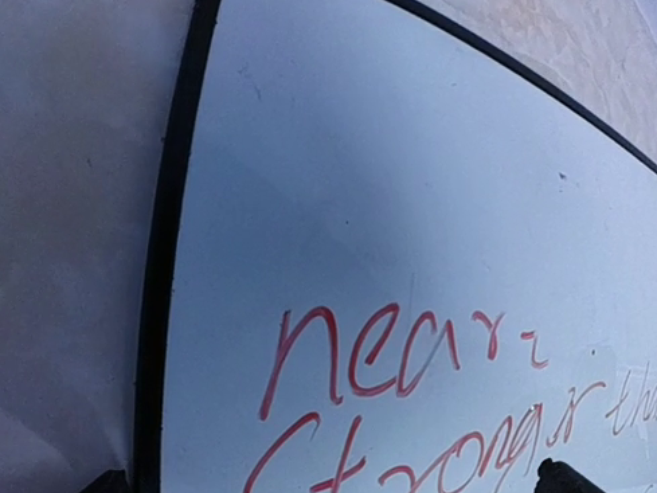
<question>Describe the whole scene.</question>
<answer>A whiteboard with a black border fills most of the view, with red handwriting on its lower part. Around it is a pale, mottled surface, and small dark gripper tips show at the bottom edge.</answer>
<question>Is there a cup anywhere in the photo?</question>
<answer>No, there is no cup in view.</answer>
<question>Length of the straight line joining the whiteboard @ 435,210 and the spot at 336,74?</question>
<answer>It's about 0.051m.</answer>
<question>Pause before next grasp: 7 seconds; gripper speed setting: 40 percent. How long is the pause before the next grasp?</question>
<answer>The pause before the next grasp is 7 seconds.</answer>
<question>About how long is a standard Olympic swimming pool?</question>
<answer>A standard Olympic swimming pool is 50 metres long.</answer>
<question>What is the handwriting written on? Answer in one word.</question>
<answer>Whiteboard</answer>
<question>depth from camera for the spot at 336,74</question>
<answer>That's 0.127m.</answer>
